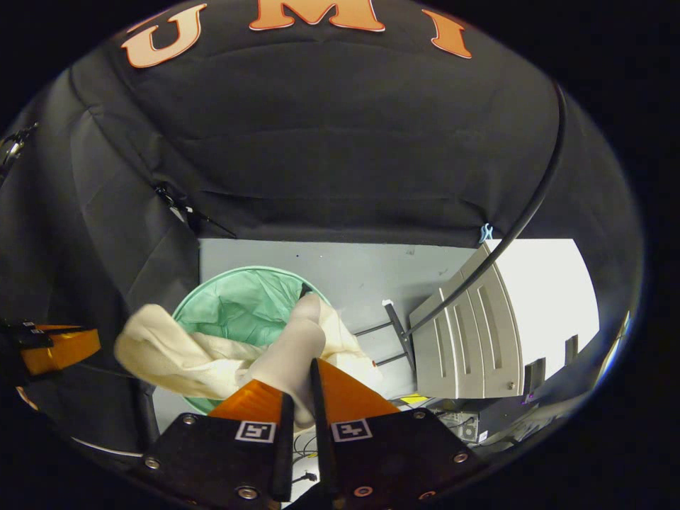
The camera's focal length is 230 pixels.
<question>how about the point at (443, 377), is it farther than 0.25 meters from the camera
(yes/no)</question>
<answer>yes</answer>
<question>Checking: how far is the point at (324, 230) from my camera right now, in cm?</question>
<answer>98.6 centimeters or so.</answer>
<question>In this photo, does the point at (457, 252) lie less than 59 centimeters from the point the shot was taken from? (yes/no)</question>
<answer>no</answer>
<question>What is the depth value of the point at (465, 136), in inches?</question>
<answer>The depth is 23.7 inches.</answer>
